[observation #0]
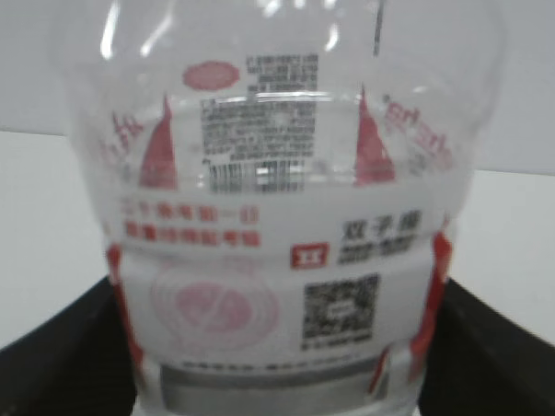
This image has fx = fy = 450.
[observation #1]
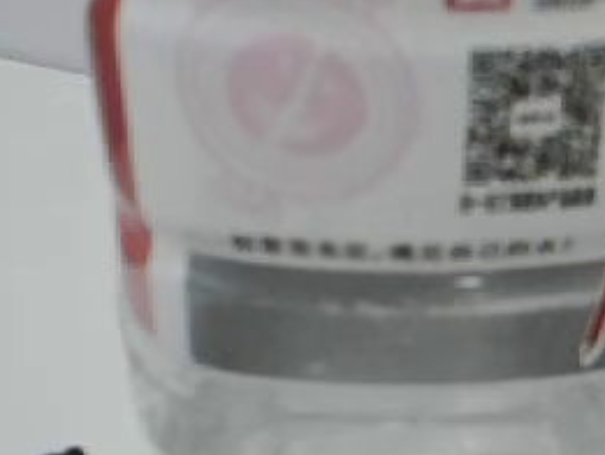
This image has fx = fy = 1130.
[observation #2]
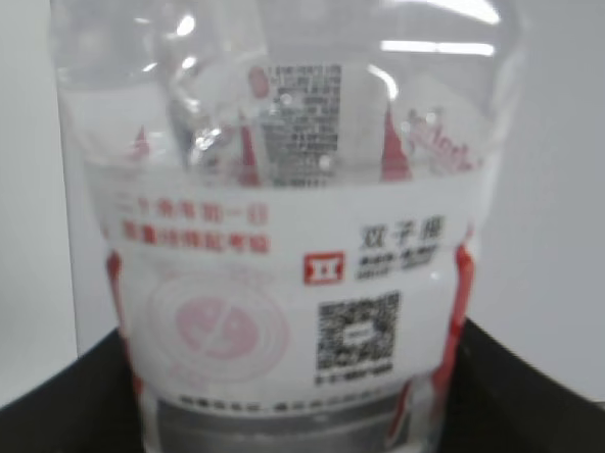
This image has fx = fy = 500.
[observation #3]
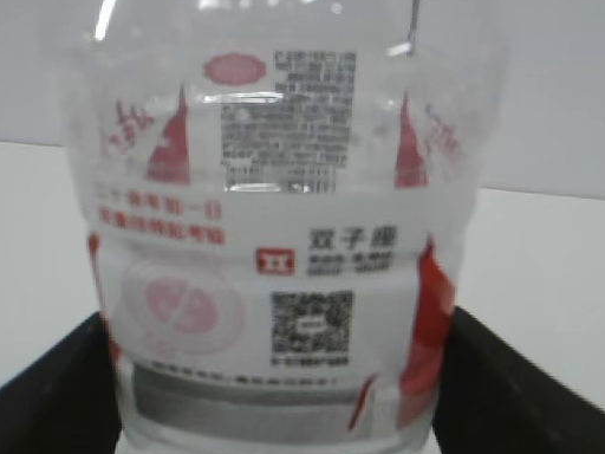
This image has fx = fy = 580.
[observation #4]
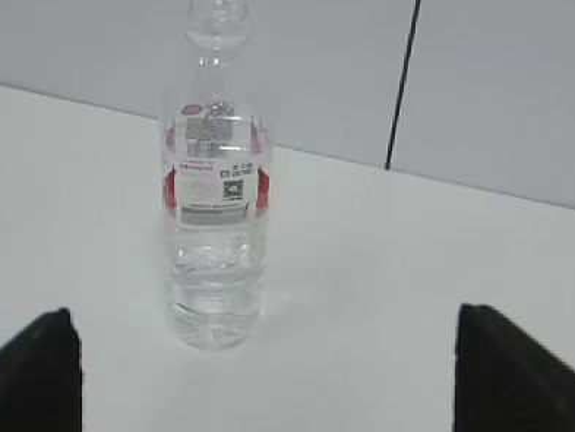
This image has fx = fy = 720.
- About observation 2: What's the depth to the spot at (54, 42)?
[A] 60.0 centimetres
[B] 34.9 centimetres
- [B]
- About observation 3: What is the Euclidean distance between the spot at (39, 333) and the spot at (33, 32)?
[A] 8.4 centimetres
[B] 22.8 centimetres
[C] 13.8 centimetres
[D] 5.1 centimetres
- [B]
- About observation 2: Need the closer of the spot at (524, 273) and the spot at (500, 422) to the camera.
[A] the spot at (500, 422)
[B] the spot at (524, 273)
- [A]
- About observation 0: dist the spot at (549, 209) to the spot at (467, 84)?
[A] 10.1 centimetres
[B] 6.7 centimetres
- [A]
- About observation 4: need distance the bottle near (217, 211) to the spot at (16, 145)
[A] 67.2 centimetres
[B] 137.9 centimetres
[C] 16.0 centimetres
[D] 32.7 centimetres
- [D]
